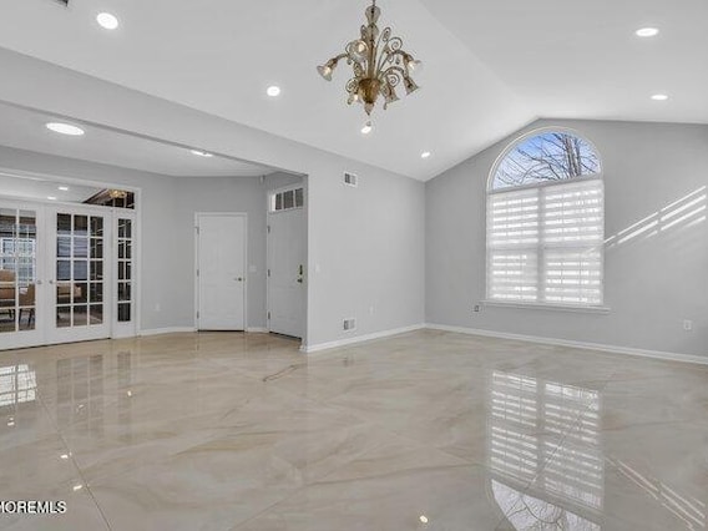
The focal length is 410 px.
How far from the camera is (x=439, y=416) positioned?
10.8ft

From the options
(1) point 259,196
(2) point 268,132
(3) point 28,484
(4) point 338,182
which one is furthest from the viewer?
(1) point 259,196

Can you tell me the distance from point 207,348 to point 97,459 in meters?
3.35

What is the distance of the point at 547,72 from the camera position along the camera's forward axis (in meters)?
4.57

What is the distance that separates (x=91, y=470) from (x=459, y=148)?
6260mm

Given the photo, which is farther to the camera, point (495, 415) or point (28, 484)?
point (495, 415)

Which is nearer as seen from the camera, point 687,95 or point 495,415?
point 495,415

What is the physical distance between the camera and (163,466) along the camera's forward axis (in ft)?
7.88

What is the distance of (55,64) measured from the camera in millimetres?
3197

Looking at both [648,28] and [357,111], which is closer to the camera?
[648,28]

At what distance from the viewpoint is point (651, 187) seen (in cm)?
562

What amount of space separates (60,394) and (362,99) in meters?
3.68

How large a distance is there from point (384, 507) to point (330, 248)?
4.16 metres

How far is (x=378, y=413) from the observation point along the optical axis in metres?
3.36

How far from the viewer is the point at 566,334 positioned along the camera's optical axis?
626 centimetres

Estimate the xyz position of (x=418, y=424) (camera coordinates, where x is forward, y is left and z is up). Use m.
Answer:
(3.13, -0.48, -1.19)

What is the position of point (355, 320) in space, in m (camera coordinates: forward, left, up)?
(6.36, -0.02, -0.85)

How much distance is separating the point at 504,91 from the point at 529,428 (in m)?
4.13

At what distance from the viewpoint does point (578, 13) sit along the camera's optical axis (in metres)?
3.28

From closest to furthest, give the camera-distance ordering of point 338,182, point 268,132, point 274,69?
point 274,69 < point 268,132 < point 338,182

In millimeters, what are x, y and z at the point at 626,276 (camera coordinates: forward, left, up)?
(5780, -3693, -143)

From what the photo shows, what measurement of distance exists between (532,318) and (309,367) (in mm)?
3741

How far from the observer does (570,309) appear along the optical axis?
618 cm
